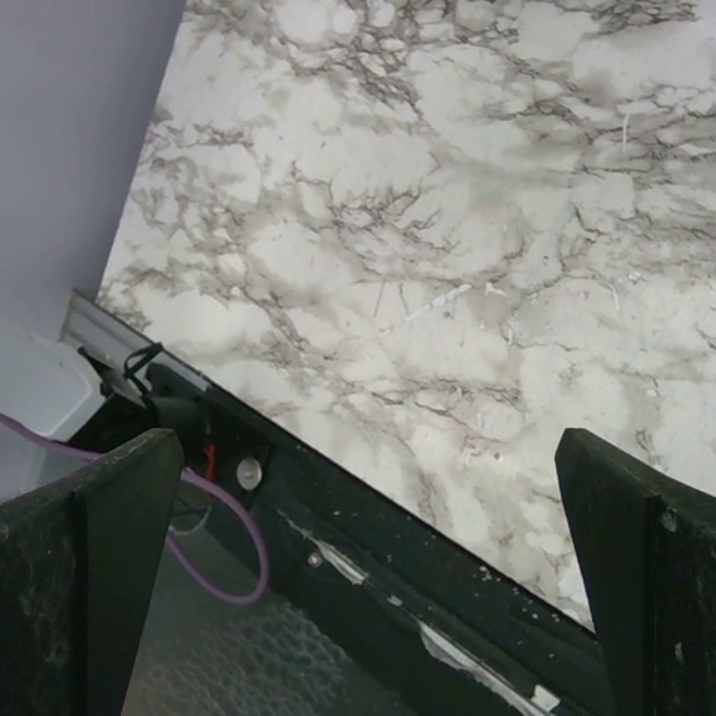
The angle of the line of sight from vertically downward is 38 degrees.
